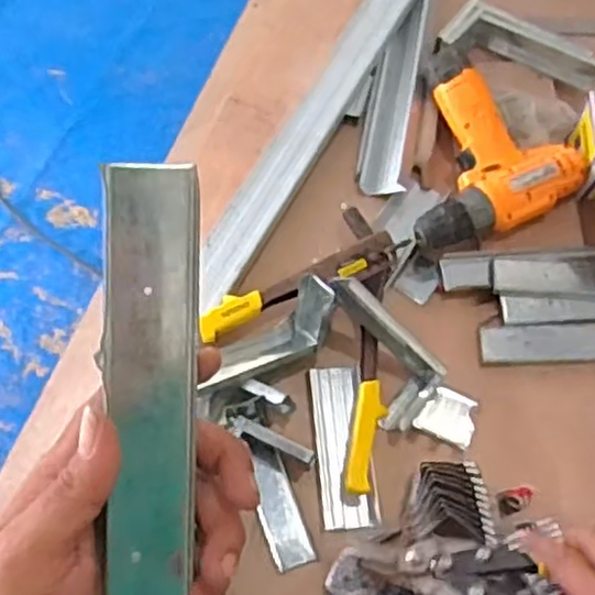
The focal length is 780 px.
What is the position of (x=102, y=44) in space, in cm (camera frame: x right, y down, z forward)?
(-46.0, -59.7, 182.2)

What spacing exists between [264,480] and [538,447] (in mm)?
261

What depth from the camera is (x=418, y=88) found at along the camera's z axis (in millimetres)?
865

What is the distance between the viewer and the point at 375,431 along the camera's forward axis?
73.5 cm

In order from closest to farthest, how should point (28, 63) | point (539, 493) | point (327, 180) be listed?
1. point (539, 493)
2. point (327, 180)
3. point (28, 63)

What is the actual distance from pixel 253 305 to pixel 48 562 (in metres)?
0.462

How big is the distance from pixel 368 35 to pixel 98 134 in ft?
3.148

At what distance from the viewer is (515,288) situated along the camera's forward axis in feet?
2.587

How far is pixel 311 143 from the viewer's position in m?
0.825

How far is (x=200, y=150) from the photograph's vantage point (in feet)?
2.807

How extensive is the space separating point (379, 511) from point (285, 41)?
21.12 inches

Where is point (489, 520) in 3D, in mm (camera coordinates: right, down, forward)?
(160, 186, 663)

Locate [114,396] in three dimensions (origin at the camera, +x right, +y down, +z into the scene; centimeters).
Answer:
(-7.5, 4.1, 31.9)

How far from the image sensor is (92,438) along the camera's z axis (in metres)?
0.299

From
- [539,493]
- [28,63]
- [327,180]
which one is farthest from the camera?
[28,63]

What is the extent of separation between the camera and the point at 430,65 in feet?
2.860

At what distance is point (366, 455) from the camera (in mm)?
706

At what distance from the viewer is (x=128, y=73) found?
177.1 cm

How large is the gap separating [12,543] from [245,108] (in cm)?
66.4

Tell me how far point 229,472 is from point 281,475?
0.404 metres

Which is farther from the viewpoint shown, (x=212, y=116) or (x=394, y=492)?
(x=212, y=116)

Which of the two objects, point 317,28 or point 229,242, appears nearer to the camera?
point 229,242
